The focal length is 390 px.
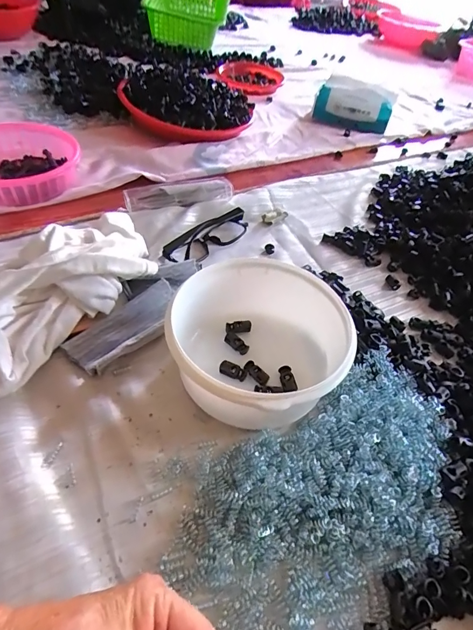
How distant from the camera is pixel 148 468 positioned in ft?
1.042

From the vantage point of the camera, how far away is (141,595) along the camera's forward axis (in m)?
0.214

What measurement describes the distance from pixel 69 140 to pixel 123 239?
292mm

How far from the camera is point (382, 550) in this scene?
28.5cm

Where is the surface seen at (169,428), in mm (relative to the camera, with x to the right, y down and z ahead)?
(-59, 100, 343)

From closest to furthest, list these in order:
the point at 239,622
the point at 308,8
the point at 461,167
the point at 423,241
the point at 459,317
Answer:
the point at 239,622 → the point at 459,317 → the point at 423,241 → the point at 461,167 → the point at 308,8

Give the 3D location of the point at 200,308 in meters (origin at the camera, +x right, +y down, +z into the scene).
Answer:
(-0.036, -0.006, 0.393)

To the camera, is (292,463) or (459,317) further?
(459,317)

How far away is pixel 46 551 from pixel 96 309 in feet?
0.689

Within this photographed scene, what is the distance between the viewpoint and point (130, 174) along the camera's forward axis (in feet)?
1.997

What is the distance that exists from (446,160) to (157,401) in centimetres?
74.4

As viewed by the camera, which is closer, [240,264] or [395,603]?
[395,603]

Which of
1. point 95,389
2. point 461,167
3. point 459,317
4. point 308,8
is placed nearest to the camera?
point 95,389

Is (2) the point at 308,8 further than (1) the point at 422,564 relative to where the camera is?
Yes

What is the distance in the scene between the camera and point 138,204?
55.5 centimetres

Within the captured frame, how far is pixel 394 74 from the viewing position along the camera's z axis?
4.169 feet

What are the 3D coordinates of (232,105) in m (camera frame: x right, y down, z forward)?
(-0.008, -0.407, 0.758)

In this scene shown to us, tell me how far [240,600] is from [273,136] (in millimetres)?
764

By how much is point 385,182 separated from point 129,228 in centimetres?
44.7

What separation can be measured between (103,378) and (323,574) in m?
0.244

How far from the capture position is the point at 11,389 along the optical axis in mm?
334

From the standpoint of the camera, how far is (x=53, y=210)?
563mm

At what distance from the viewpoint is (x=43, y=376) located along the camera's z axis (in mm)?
367
